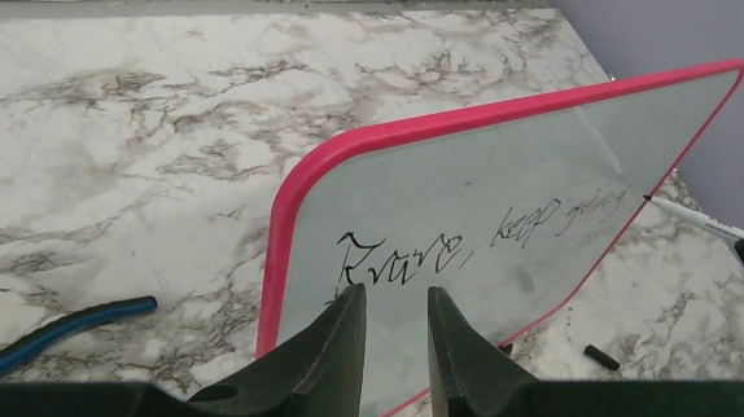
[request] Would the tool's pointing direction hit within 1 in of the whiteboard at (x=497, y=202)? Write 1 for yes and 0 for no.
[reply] 0
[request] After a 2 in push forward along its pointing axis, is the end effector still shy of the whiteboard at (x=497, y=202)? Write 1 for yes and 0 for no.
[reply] 1
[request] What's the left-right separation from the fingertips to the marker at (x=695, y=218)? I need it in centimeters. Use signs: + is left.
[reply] -19.7
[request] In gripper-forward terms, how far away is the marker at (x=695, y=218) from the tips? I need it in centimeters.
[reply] 15.0
